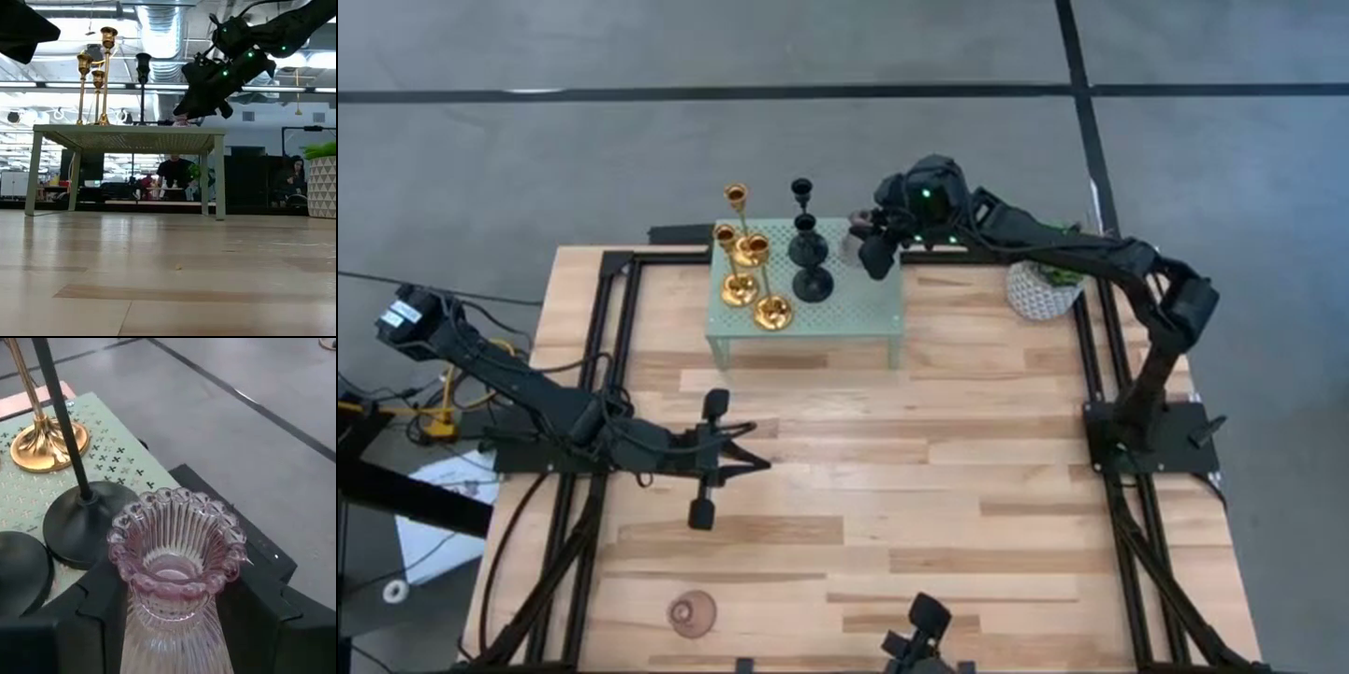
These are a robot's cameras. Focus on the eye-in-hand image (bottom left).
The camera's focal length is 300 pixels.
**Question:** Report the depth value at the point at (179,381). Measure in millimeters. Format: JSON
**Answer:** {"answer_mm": 2066}

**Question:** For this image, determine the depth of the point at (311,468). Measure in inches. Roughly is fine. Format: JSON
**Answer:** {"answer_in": 57}

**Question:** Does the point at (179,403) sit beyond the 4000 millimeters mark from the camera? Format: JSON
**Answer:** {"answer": false}

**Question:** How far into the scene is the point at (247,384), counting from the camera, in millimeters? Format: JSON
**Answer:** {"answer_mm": 2010}

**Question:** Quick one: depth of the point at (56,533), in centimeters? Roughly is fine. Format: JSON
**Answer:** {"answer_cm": 18}

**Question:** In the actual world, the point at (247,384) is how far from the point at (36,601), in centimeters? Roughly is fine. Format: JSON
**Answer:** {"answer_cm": 211}

